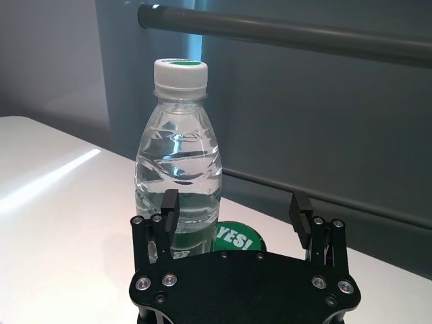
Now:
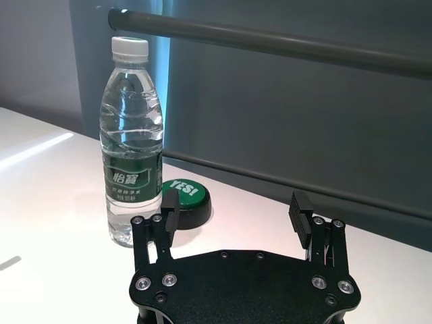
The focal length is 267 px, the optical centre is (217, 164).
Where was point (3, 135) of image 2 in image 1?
[27, 152]
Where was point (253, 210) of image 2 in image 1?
hidden
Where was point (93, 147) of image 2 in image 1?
[121, 166]
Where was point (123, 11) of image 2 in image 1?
[154, 6]
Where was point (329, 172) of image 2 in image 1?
[382, 184]
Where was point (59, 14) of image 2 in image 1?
[84, 15]
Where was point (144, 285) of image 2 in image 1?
on the gripper
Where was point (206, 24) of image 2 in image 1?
[250, 19]
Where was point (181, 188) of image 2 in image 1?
[231, 237]
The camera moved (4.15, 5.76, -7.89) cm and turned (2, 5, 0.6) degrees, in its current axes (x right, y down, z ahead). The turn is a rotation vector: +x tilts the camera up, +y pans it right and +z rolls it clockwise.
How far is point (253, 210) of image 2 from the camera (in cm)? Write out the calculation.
In image 1: hidden, so can't triangulate
Depth ~ 41.5 cm
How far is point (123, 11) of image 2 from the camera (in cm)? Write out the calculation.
In image 1: (154, 6)
Lens distortion: small
Corrected for the turn = (154, 6) rotated by (-2, -5, -0.6) degrees = (129, 15)
Disparity in x = 129 - 123 = 6 px, too small to triangulate
Depth ~ 63.5 cm
